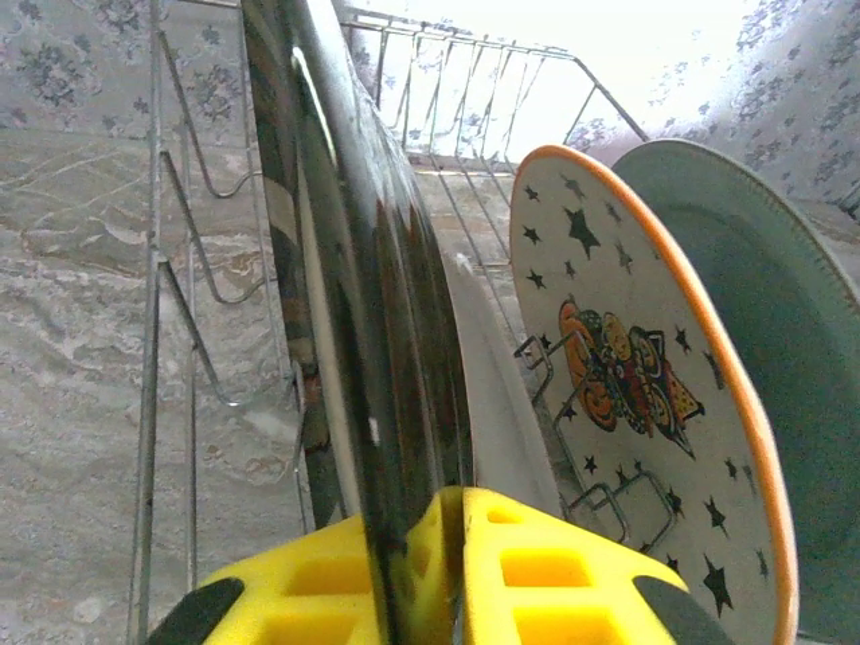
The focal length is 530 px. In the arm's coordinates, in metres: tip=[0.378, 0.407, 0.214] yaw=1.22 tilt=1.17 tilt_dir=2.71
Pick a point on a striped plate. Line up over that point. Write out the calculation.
Striped plate: at (363, 269)
Spot straight below the gripper: below the image
Error right in the image ≈ -0.017 m
Error up in the image ≈ 0.006 m
Image right, in the arm's axes = (cos(yaw), sin(yaw)) = (cos(1.22), sin(1.22)) = (0.344, 0.939)
Image up, in the arm's axes = (-sin(yaw), cos(yaw)) = (-0.939, 0.344)
Move = error right × image right + error up × image up = -0.017 × (0.344, 0.939) + 0.006 × (-0.939, 0.344) = (-0.011, -0.014) m
Goal = tip + move = (0.378, 0.407) + (-0.011, -0.014) = (0.367, 0.393) m
Distance to move = √((-0.011)² + (-0.014)²) = 0.018 m
Lined up already (within 0.02 m)? 0.018 < 0.02, so yes
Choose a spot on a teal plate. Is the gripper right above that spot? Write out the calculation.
Teal plate: at (793, 336)
Spot straight below the gripper: below the image
Error right in the image ≈ 0.129 m
Error up in the image ≈ 0.076 m
Image right, in the arm's axes = (cos(yaw), sin(yaw)) = (cos(1.22), sin(1.22)) = (0.344, 0.939)
Image up, in the arm's axes = (-sin(yaw), cos(yaw)) = (-0.939, 0.344)
Move = error right × image right + error up × image up = 0.129 × (0.344, 0.939) + 0.076 × (-0.939, 0.344) = (-0.027, 0.147) m
Goal = tip + move = (0.378, 0.407) + (-0.027, 0.147) = (0.351, 0.554) m
Distance to move = √((-0.027)² + 0.147²) = 0.149 m
Lined up (within 0.02 m)? 0.149 ≥ 0.02, so no
